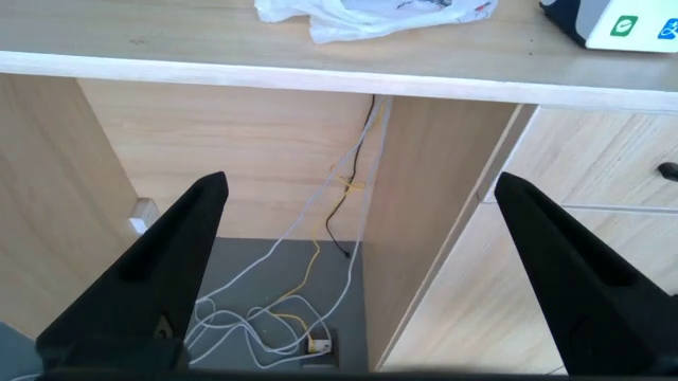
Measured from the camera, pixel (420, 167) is 60 cm away.
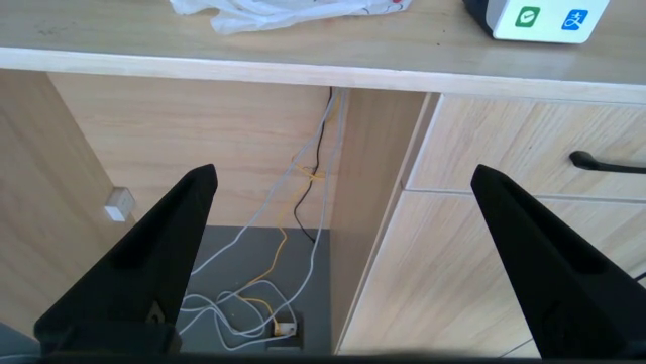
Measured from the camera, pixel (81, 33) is 29 cm away.
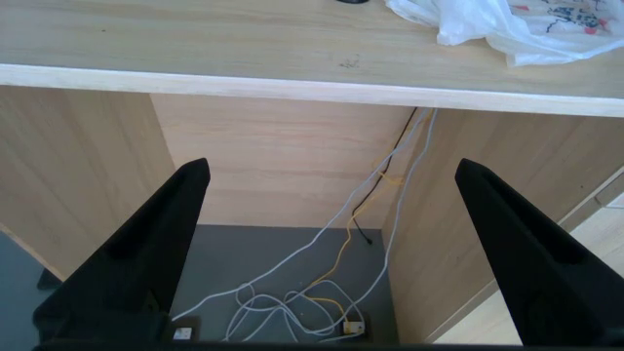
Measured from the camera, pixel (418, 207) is 91 cm away.
